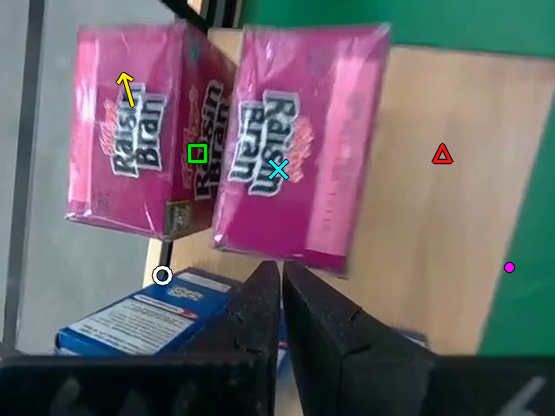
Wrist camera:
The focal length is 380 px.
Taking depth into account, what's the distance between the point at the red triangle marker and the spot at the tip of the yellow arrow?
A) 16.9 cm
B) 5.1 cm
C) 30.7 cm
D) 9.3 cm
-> A) 16.9 cm
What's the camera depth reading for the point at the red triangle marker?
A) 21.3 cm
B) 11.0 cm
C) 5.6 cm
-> A) 21.3 cm
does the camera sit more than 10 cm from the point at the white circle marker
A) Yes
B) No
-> A) Yes
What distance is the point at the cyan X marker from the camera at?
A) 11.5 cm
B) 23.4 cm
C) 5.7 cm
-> A) 11.5 cm
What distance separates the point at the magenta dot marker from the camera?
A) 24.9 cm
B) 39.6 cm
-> A) 24.9 cm
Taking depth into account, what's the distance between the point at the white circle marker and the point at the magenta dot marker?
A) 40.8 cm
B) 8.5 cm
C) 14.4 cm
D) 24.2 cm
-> D) 24.2 cm
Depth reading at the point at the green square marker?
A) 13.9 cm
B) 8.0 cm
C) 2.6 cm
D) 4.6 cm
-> A) 13.9 cm
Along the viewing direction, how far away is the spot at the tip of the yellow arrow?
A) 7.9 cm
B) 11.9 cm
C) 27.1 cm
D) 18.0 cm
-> B) 11.9 cm
